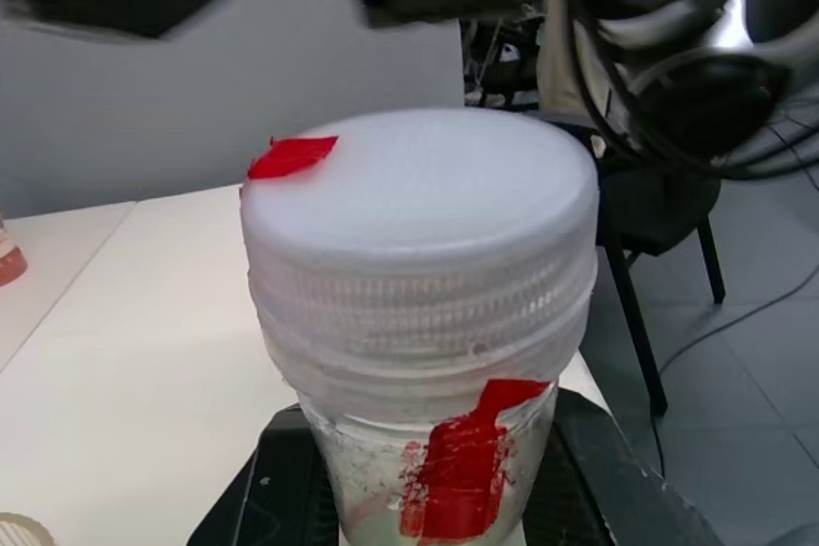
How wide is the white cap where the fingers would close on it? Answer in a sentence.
I'd estimate 3.6 cm.
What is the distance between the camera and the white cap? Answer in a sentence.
The depth is 5.4 cm.
